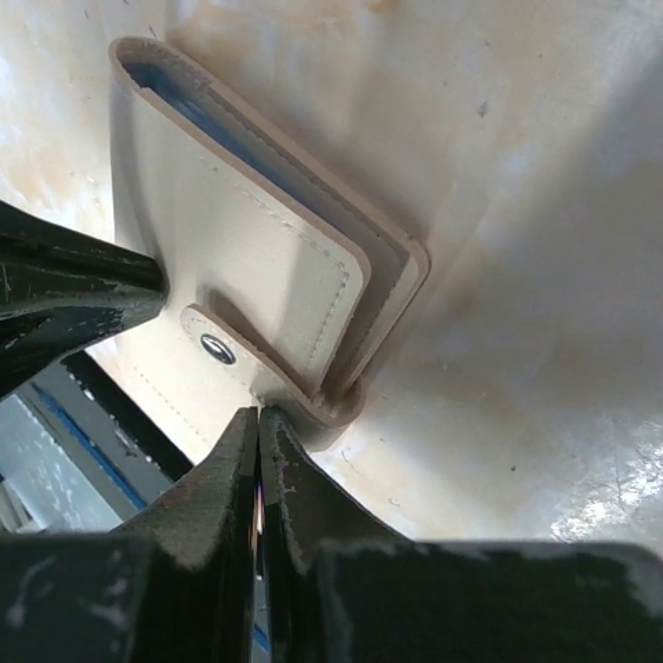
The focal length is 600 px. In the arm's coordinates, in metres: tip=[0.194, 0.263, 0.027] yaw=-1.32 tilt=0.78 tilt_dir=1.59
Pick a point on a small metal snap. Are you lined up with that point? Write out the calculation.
Small metal snap: pixel (217, 348)
Where the gripper would land if it went straight down: (303, 384)
Error right in the image ≈ -0.011 m
Error up in the image ≈ 0.018 m
Image right, in the arm's axes = (cos(yaw), sin(yaw)) = (cos(-1.32), sin(-1.32)) = (0.248, -0.969)
Image up, in the arm's axes = (-sin(yaw), cos(yaw)) = (0.969, 0.248)
Move = error right × image right + error up × image up = -0.011 × (0.248, -0.969) + 0.018 × (0.969, 0.248) = (0.015, 0.015) m
New position = tip + move = (0.194, 0.263) + (0.015, 0.015) = (0.209, 0.278) m
Distance to move = √(0.015² + 0.015²) = 0.021 m
Lined up (within 0.02 m)? 0.021 ≥ 0.02, so no
